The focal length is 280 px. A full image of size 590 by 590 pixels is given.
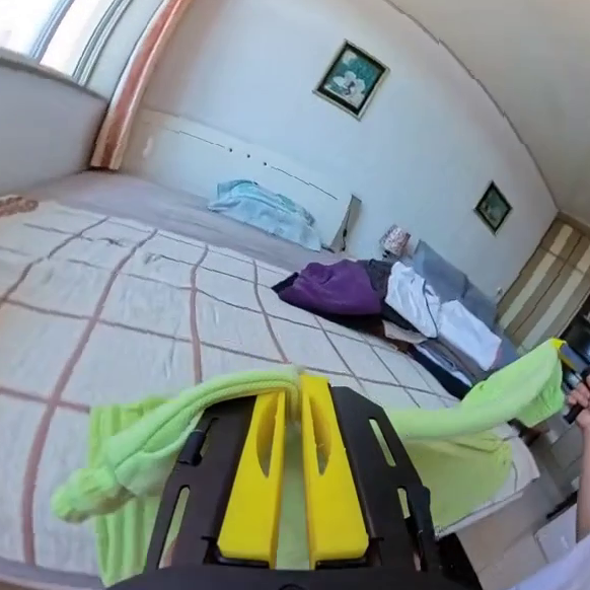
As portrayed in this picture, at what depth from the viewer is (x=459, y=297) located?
2.948 metres

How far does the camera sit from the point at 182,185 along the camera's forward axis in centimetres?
206.3

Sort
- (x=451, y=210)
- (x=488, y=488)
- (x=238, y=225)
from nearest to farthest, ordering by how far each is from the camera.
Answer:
(x=488, y=488) < (x=238, y=225) < (x=451, y=210)

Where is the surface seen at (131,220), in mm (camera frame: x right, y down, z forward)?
(-574, -301, 934)

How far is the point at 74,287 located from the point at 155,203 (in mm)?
1041

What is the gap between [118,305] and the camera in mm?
469

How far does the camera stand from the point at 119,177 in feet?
5.272

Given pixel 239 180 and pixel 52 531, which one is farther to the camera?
pixel 239 180

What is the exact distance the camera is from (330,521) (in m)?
0.054

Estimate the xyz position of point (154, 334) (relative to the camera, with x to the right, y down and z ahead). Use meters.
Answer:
(-0.237, 0.056, 0.443)

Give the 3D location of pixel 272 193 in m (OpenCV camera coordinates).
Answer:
(-0.164, -0.785, 2.160)

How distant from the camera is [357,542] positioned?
4.8 cm

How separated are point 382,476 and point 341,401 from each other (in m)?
0.035

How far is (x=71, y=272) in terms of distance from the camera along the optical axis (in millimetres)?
489

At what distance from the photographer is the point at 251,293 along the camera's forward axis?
79.2 cm

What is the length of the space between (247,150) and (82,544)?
2.415m

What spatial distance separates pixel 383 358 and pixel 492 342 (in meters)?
0.486

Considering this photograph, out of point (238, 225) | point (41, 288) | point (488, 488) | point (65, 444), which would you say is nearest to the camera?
point (65, 444)

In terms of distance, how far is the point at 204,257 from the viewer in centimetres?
88.6

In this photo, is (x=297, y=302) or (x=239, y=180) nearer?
(x=297, y=302)

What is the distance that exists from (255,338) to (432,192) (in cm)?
284.4

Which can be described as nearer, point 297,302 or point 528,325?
point 297,302

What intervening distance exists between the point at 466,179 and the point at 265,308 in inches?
121.71
